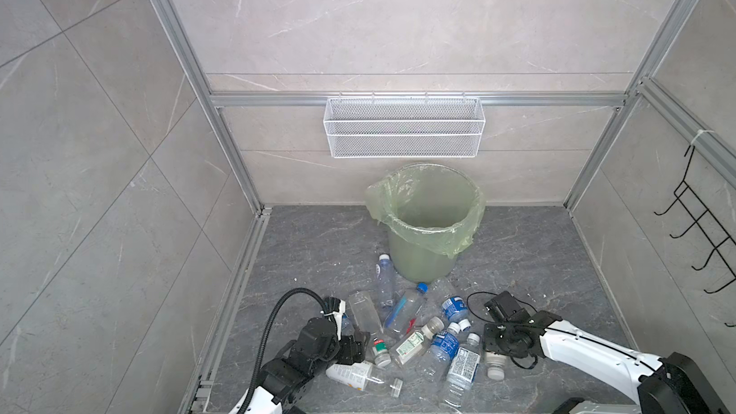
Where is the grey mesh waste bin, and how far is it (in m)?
(419, 263), 0.971 m
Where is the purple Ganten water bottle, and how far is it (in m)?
(385, 273), 1.028 m
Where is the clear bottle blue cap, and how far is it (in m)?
(407, 304), 0.957 m
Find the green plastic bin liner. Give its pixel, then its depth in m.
(429, 203), 1.015 m
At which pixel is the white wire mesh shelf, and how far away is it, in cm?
(401, 132), 95.3 cm
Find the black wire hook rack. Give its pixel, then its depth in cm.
(699, 215), 73.9 cm
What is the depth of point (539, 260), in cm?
107.4
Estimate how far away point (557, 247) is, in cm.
111.5
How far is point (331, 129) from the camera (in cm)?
90.1
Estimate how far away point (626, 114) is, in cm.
95.0
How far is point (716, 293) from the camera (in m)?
0.695
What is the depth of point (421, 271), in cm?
100.4
